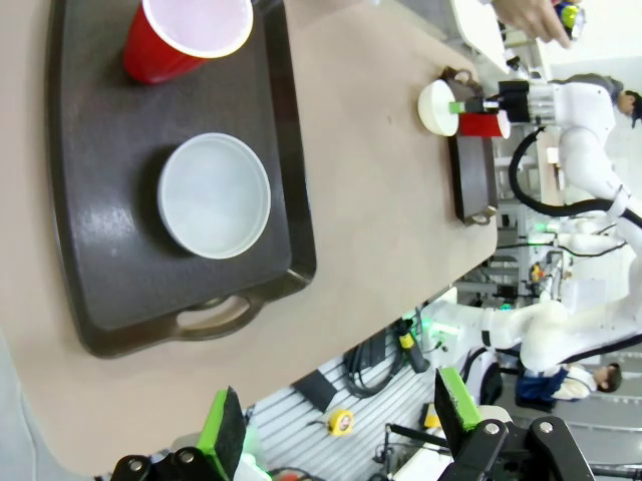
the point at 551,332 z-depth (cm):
71
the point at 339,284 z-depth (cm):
54
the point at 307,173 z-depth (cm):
48
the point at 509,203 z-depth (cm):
165
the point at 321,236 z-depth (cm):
51
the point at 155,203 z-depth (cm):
34
